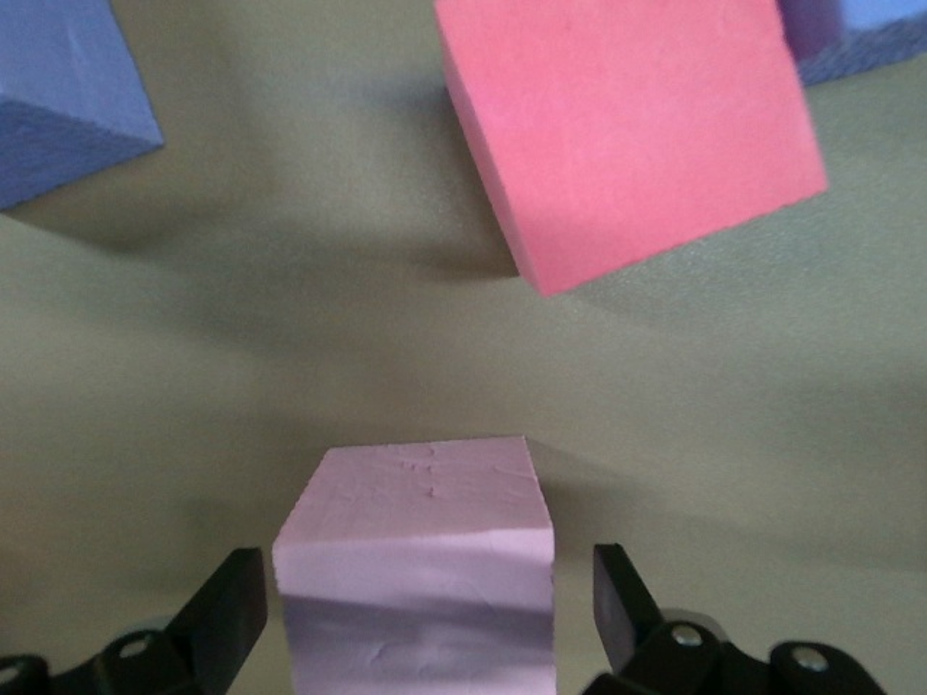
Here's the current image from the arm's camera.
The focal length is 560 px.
Robot, is the purple block at <76, 109> under 9 inches from your finger tips? Return a boolean.
true
Up or down, in the image from the gripper's camera, to point the fingers at the pink block at <413, 549>?
up
